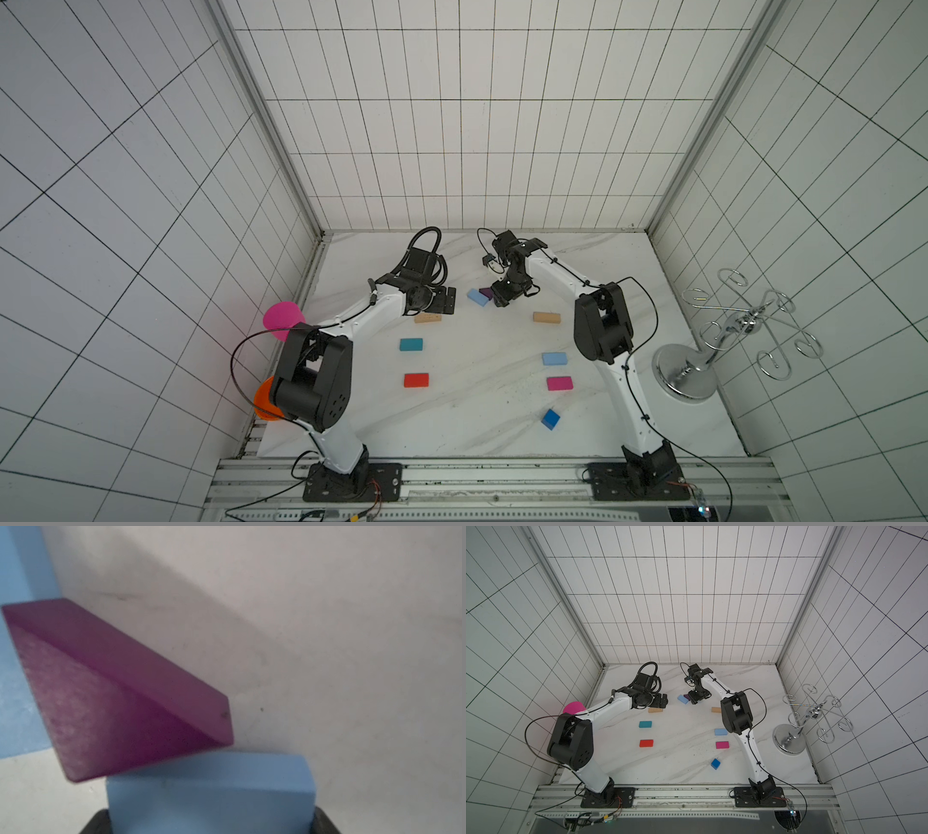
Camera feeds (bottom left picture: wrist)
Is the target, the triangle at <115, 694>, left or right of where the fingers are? Left.
